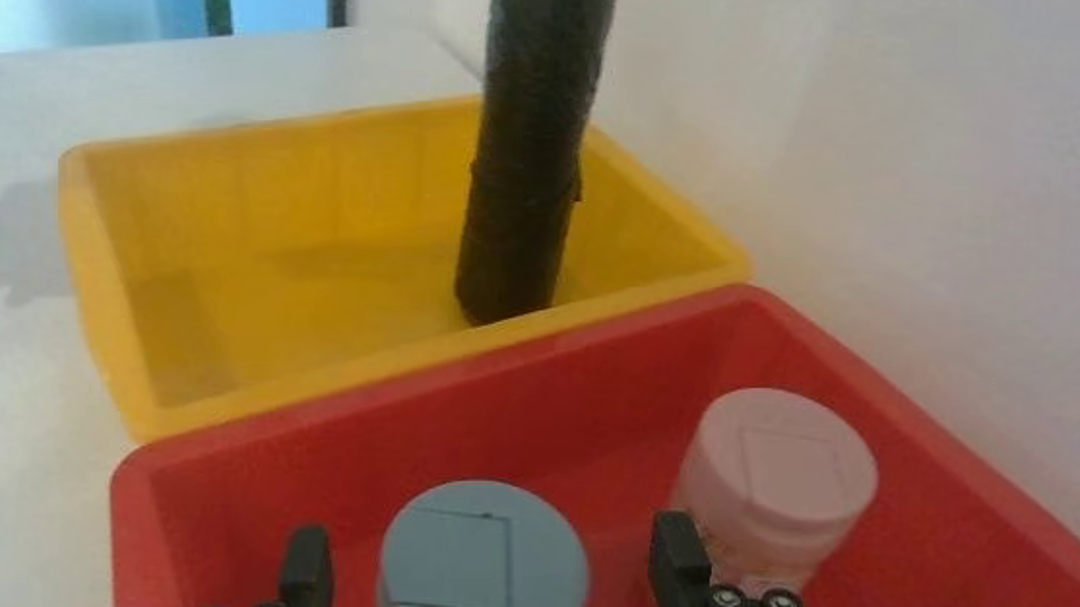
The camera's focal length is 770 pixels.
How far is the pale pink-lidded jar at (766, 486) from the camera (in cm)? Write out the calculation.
Real span ≈ 4.7 cm
Opposite edges: (696, 432), (839, 542)
Span in pixels = √((839 − 696)² + (542 − 432)²) = 180 px
Distance = focal length × real span ÷ span in pixels = 770 × 4.7 ÷ 180 = 20.1 cm
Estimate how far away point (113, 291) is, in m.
0.261
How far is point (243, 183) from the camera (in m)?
0.357
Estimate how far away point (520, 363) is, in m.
0.252
